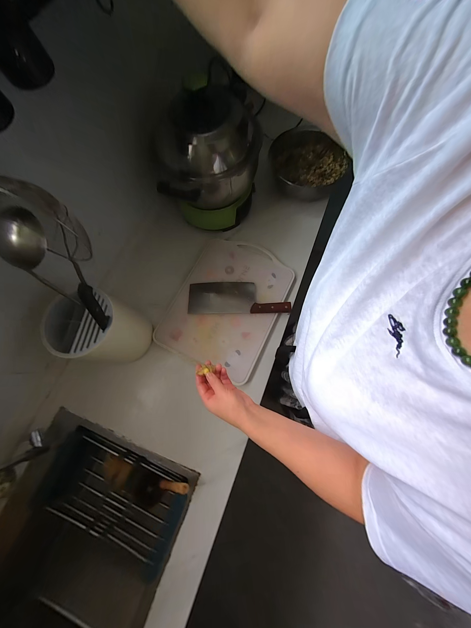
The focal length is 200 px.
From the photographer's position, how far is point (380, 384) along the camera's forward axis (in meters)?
0.20

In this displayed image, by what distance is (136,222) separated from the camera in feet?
2.58

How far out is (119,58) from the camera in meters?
0.40

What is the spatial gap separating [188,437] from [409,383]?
565 millimetres

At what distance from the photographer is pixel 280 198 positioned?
785 millimetres

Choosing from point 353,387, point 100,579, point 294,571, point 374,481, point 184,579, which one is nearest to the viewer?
point 353,387

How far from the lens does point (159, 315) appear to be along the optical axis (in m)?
0.64

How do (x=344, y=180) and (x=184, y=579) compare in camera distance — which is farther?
(x=344, y=180)

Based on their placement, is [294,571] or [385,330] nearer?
[385,330]

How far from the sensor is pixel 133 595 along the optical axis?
26.68 inches

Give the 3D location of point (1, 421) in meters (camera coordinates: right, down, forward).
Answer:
(-0.610, 0.278, 0.521)

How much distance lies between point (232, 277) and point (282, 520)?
6.109 feet

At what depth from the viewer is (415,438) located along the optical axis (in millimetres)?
166

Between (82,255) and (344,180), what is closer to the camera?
(82,255)

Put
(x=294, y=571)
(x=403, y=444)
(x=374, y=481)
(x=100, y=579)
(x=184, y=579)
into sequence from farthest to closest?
1. (x=294, y=571)
2. (x=100, y=579)
3. (x=184, y=579)
4. (x=374, y=481)
5. (x=403, y=444)

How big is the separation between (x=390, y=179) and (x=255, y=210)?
2.077 feet

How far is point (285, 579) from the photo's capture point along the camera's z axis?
1.23 metres

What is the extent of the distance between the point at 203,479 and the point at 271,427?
0.33 meters

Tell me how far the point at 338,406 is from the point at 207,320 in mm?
442

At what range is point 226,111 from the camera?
53.1 centimetres

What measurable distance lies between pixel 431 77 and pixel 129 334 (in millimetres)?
671

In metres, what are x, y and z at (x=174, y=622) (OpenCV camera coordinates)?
(-0.138, 0.700, 0.455)

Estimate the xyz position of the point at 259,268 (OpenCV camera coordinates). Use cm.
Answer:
(8.0, -15.0, 66.7)
